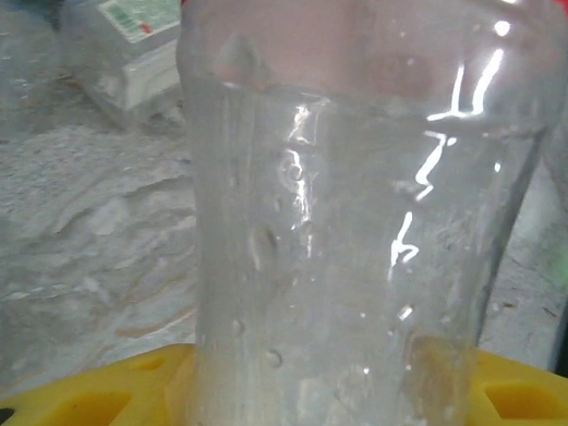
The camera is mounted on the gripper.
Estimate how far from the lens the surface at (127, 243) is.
Roughly 23.1 cm from the viewpoint.
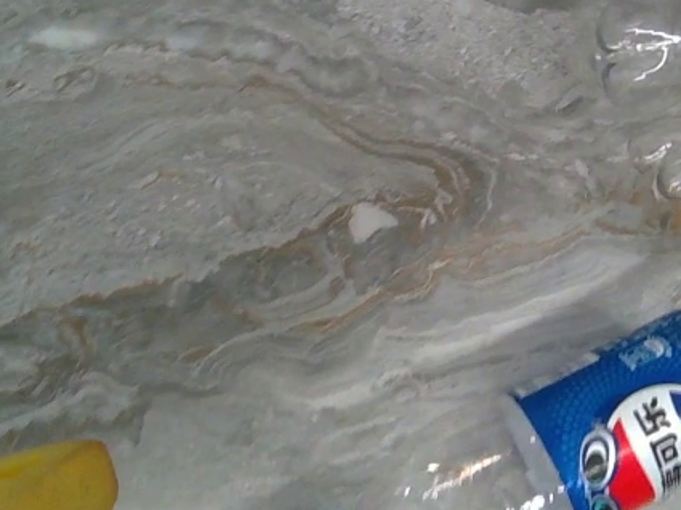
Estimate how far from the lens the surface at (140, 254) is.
Roughly 29.2 cm from the viewpoint.
